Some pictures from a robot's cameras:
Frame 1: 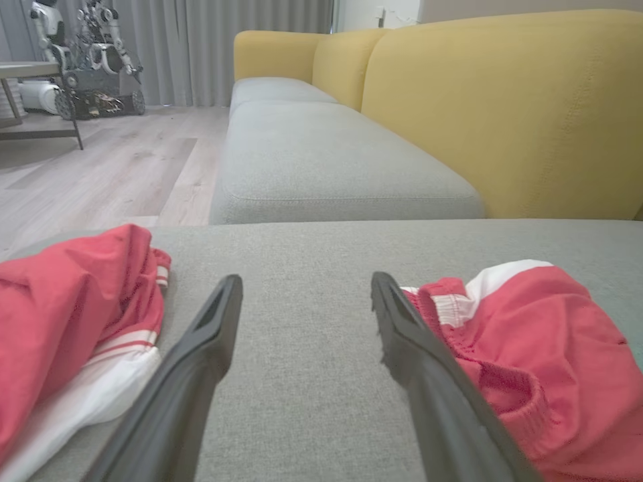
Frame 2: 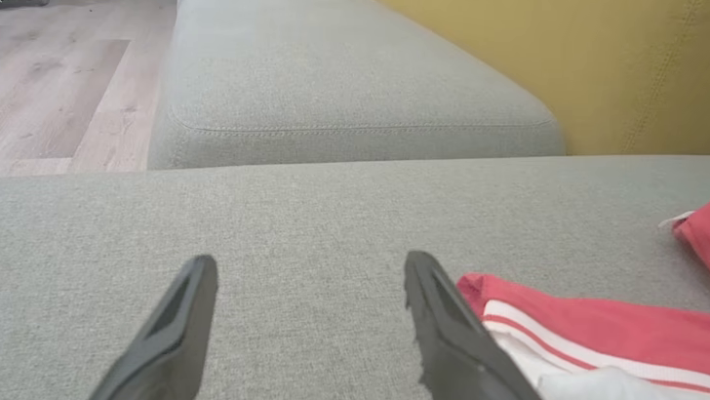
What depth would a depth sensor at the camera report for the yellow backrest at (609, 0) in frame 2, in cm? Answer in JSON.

{"value_cm": 67.6}

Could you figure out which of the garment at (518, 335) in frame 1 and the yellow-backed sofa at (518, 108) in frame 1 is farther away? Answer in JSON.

{"value": "yellow-backed sofa"}

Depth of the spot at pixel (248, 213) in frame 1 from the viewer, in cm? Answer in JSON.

{"value_cm": 59.0}

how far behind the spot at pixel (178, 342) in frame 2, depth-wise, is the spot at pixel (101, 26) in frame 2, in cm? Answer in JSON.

{"value_cm": 223.6}

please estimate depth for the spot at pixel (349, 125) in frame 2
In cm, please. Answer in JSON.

{"value_cm": 59.1}

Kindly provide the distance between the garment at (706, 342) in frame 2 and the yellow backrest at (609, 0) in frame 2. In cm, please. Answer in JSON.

{"value_cm": 60.6}

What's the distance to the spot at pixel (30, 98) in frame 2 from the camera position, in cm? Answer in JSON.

{"value_cm": 142.5}

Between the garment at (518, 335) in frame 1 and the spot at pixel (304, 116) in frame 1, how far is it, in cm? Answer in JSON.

{"value_cm": 105.7}

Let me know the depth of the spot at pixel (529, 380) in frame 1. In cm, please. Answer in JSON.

{"value_cm": 16.8}

